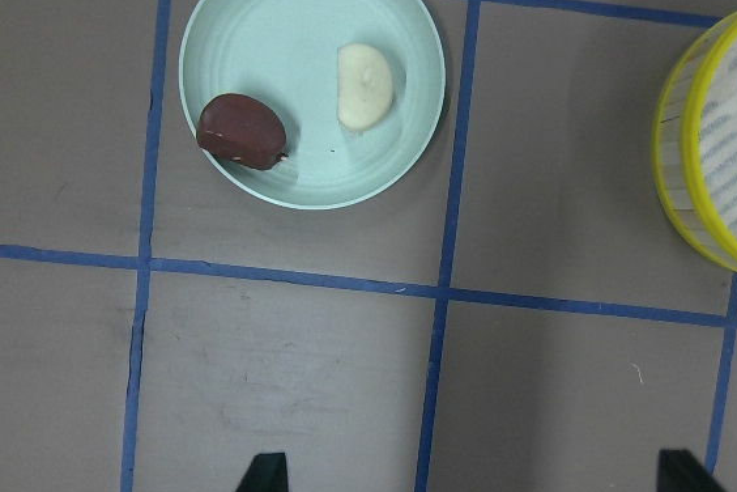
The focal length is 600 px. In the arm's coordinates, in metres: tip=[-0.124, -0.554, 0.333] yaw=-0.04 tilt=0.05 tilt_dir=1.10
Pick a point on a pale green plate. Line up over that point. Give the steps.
Pale green plate: pixel (268, 29)
Spot straight below the gripper: (428, 294)
Offset right in the image ≈ -0.123 m
Offset up in the image ≈ 0.209 m
Image right, in the arm's axes = (cos(yaw), sin(yaw)) = (cos(-0.04), sin(-0.04)) = (0.999, -0.040)
Image up, in the arm's axes = (-sin(yaw), cos(yaw)) = (0.040, 0.999)
Move = offset right * image right + offset up * image up = -0.123 * (0.999, -0.040) + 0.209 * (0.040, 0.999) = (-0.115, 0.214) m
Goal = tip + move = (-0.124, -0.554) + (-0.115, 0.214) = (-0.239, -0.340) m
Length of the move = sqrt((-0.115)^2 + 0.214^2) = 0.243 m
Lined up before moving (within 0.02 m)? 0.243 >= 0.02, so no
